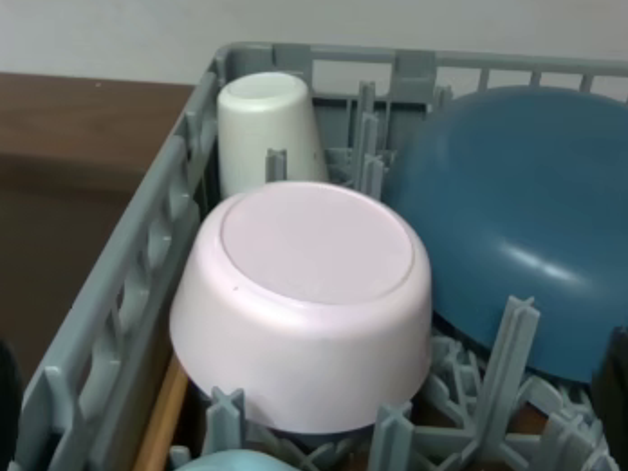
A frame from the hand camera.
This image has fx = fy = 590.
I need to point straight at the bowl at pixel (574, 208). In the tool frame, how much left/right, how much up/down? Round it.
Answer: 13cm to the right, 6cm down.
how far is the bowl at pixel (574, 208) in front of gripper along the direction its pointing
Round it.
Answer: Roughly 16cm.
